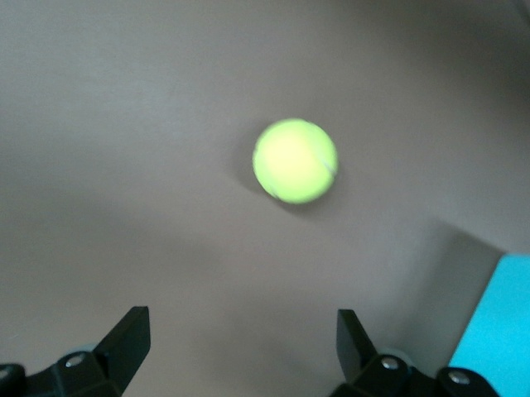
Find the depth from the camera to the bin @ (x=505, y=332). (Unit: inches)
9.9 inches
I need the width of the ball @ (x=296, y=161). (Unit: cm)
7.2 centimetres
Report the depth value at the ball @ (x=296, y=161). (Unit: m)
0.250 metres
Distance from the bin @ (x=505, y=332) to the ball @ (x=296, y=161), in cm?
21.3 centimetres
